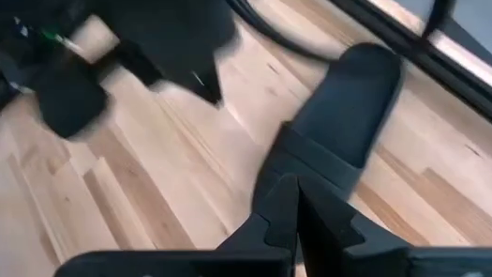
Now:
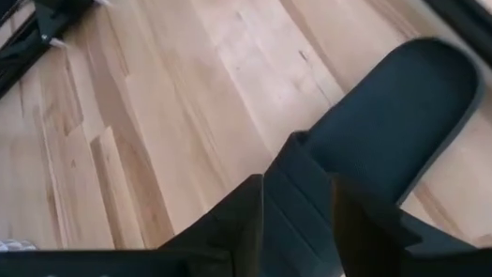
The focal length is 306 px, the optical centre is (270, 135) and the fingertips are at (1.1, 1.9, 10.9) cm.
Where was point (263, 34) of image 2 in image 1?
[237, 56]
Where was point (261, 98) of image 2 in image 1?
[244, 103]
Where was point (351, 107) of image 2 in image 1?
[319, 99]
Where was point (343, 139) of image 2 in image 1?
[320, 119]
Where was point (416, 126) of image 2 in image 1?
[368, 102]
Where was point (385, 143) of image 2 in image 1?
[349, 117]
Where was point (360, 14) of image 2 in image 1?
[310, 32]
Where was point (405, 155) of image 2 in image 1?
[364, 123]
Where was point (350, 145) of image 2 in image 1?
[325, 122]
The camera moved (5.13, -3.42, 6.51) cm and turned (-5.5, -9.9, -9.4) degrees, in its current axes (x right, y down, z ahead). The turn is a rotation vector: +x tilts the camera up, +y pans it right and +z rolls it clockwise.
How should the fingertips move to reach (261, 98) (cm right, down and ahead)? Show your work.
Match in image 1: (244, 103)
Lens distortion: small
Corrected for the turn = (244, 103) rotated by (5.5, 9.9, 9.4) degrees = (305, 73)
Disparity in x = 305 - 261 = 44 px
Pixels from centre = 305 - 270 = 35 px
Depth = (focal length × move right - pixels from centre × move ahead) / disparity = (306 × 5.13 - 35 × 6.51) / 44 = (1569.78 - 227.85) / 44 = 1341.93 / 44 = 30.5 cm
Right of the camera = (x - centre x) × depth / focal length = (261 - 270) × 30.5 / 306 = -0.9 cm
Down from the camera = (y - centre y) × depth / focal length = (98 - 135) × 30.5 / 306 = -3.7 cm
Offset = (right, down, depth) - fingertips = (-0.9, -3.7, 30.5) - (1.1, 1.9, 10.9) = (-2.0, -5.6, 19.6) cm
Would closing now pinch that exact spot? no
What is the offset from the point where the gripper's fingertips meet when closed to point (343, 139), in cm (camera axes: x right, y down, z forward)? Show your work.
Match in image 1: (320, 119)
Lens distortion: small
Corrected for the turn = (320, 119) rotated by (5.5, 9.9, 9.4) degrees = (382, 101)
Disparity in x = 382 - 343 = 39 px
Pixels from centre = 382 - 270 = 112 px
Depth = (focal length × move right - pixels from centre × move ahead) / disparity = (306 × 5.13 - 112 × 6.51) / 39 = (1569.78 - 729.12) / 39 = 840.66 / 39 = 21.6 cm
Right of the camera = (x - centre x) × depth / focal length = (343 - 270) × 21.6 / 306 = 5.2 cm
Down from the camera = (y - centre y) × depth / focal length = (139 - 135) × 21.6 / 306 = 0.3 cm
Offset = (right, down, depth) - fingertips = (5.2, 0.3, 21.6) - (1.1, 1.9, 10.9) = (4.1, -1.6, 10.7) cm
Would closing now pinch that exact spot? no
